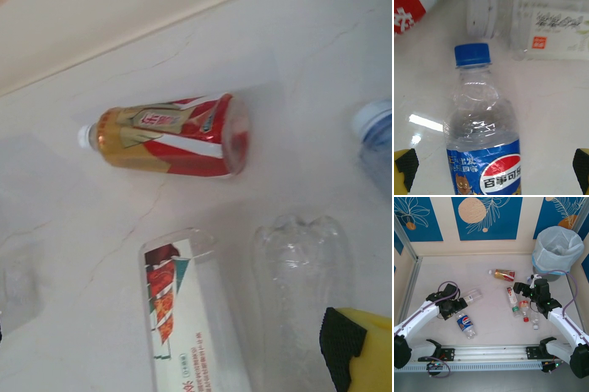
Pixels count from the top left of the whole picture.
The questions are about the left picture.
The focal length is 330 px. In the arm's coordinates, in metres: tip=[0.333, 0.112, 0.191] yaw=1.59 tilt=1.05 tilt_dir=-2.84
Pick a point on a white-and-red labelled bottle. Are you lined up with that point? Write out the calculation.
White-and-red labelled bottle: at (183, 329)
Spot straight below the gripper: (271, 362)
Gap right in the picture ≈ -0.040 m
Gap up in the picture ≈ 0.016 m
Picture right, in the arm's axes = (cos(yaw), sin(yaw)) = (cos(1.59), sin(1.59)) = (-0.019, 1.000)
Picture up, in the arm's axes = (-sin(yaw), cos(yaw)) = (-1.000, -0.019)
Move = gap right × picture right + gap up × picture up = -0.040 × (-0.019, 1.000) + 0.016 × (-1.000, -0.019) = (-0.015, -0.040) m
New position = tip + move = (0.333, 0.112) + (-0.015, -0.040) = (0.318, 0.072) m
Length of the move = √((-0.015)² + (-0.040)²) = 0.043 m
Lined up (within 0.02 m)? 0.043 ≥ 0.02, so no
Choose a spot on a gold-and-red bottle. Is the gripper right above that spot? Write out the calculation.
Gold-and-red bottle: at (170, 134)
Spot straight below the gripper: (271, 362)
Gap right in the picture ≈ -0.045 m
Gap up in the picture ≈ 0.174 m
Picture right, in the arm's axes = (cos(yaw), sin(yaw)) = (cos(1.59), sin(1.59)) = (-0.019, 1.000)
Picture up, in the arm's axes = (-sin(yaw), cos(yaw)) = (-1.000, -0.019)
Move = gap right × picture right + gap up × picture up = -0.045 × (-0.019, 1.000) + 0.174 × (-1.000, -0.019) = (-0.173, -0.048) m
New position = tip + move = (0.333, 0.112) + (-0.173, -0.048) = (0.160, 0.064) m
Length of the move = √((-0.173)² + (-0.048)²) = 0.180 m
Lined up (within 0.02 m)? 0.180 ≥ 0.02, so no
